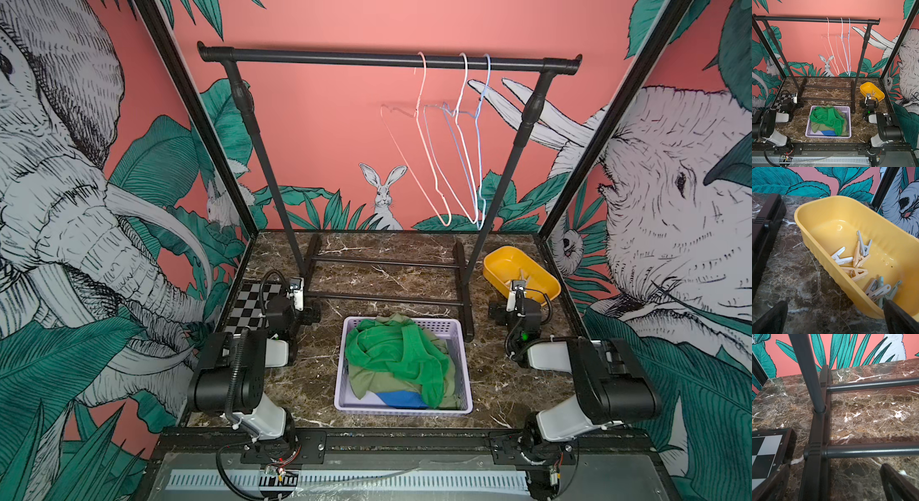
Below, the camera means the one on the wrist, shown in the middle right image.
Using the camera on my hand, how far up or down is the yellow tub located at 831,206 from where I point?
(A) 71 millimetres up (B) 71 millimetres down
A
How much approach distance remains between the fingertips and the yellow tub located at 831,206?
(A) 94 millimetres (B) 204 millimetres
B
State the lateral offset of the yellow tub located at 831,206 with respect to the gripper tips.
8 millimetres to the left
